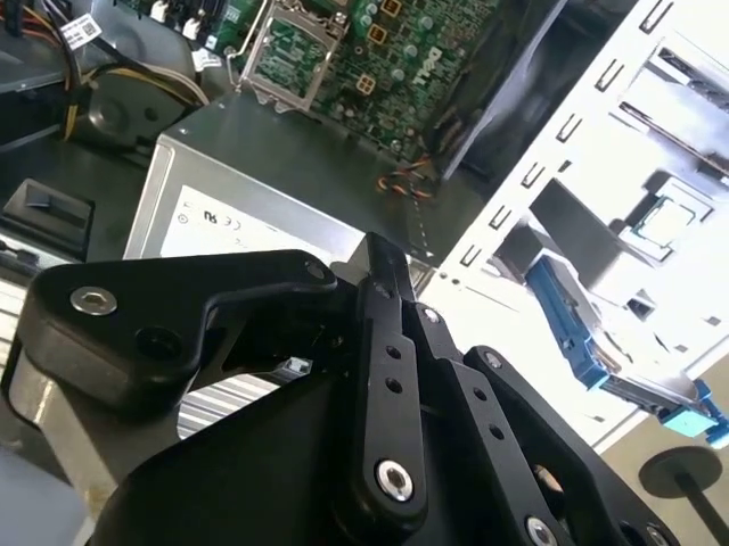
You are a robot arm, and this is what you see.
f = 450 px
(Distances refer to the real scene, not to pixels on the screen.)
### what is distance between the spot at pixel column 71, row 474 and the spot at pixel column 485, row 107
189 millimetres.

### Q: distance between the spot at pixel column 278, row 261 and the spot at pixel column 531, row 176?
126 millimetres.

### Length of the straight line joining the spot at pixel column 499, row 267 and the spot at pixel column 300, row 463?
243 millimetres.

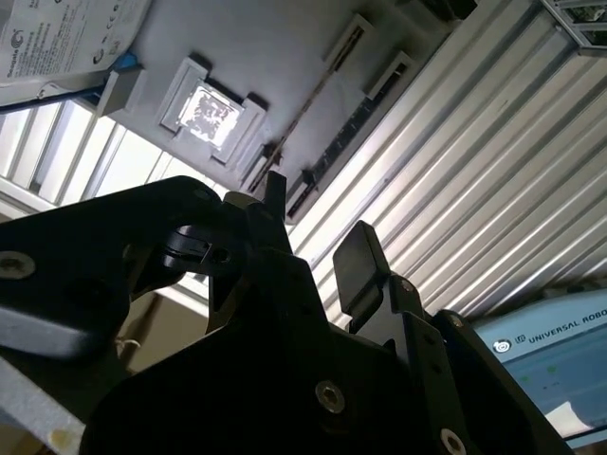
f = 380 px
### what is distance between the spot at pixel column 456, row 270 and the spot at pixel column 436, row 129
140 millimetres.

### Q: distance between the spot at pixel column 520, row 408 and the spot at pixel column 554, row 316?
316 millimetres.

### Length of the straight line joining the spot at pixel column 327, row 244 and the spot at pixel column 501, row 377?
252 millimetres.

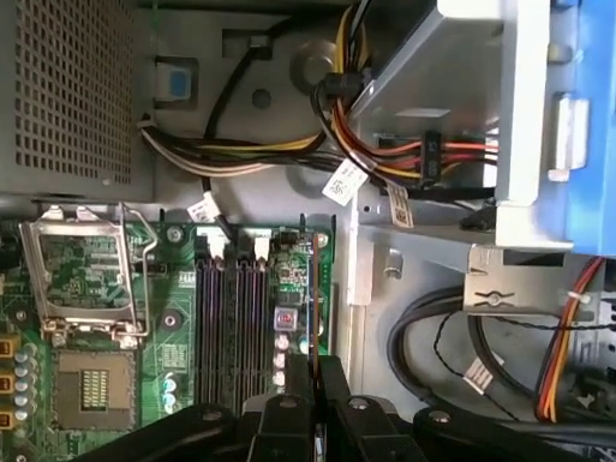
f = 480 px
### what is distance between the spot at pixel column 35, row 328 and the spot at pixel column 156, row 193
91 millimetres.

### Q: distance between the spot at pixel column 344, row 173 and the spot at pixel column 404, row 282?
79 millimetres.

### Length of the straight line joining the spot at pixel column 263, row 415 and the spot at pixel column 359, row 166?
118 millimetres.

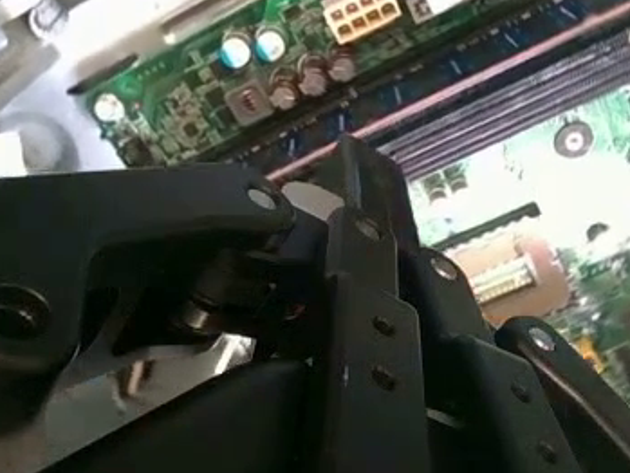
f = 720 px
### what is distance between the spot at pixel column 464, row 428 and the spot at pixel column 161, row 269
46 millimetres.

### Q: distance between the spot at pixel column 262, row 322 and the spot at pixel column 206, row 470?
43 millimetres.

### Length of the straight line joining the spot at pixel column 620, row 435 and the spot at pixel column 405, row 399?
38 millimetres.

